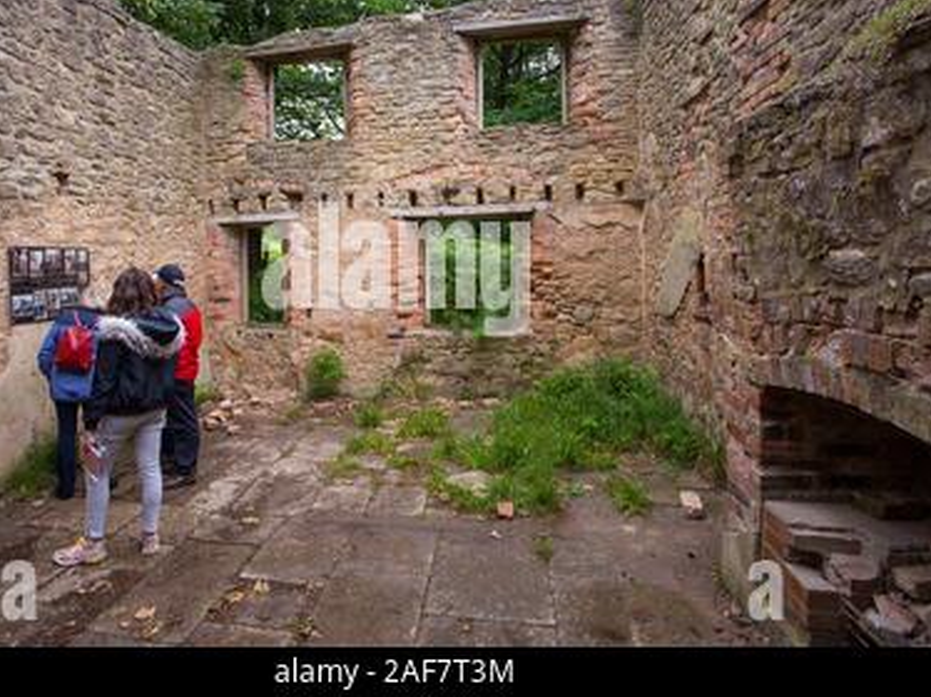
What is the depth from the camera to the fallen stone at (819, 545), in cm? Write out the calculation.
Opposite edges: (787, 543), (862, 548)
Actual size parallel to the image plane: about 29.3 cm
Size in pixels = sqrt((862 - 787)^2 + (548 - 543)^2) = 75 px
Focal length: about 570 px
Distance from the camera = focal length * actual size / size in pixels = 570 * 29.3 / 75 = 222.7 cm
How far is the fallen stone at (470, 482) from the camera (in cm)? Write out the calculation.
Opposite edges: (448, 475), (488, 492)
Actual size parallel to the image plane: about 32.2 cm
Size in pixels = sqrt((488 - 448)^2 + (492 - 475)^2) = 43 px
Distance from the camera = focal length * actual size / size in pixels = 570 * 32.2 / 43 = 426.8 cm
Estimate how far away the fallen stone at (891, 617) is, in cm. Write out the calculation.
Opposite edges: (869, 608), (915, 630)
Actual size parallel to the image plane: about 17.7 cm
Size in pixels = sqrt((915 - 869)^2 + (630 - 608)^2) = 51 px
Distance from the camera = focal length * actual size / size in pixels = 570 * 17.7 / 51 = 197.8 cm
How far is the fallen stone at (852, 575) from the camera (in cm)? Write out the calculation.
Opposite edges: (824, 573), (881, 573)
Actual size parallel to the image plane: about 21.4 cm
Size in pixels = 881 - 824 = 57 px
Distance from the camera = focal length * actual size / size in pixels = 570 * 21.4 / 57 = 214.0 cm
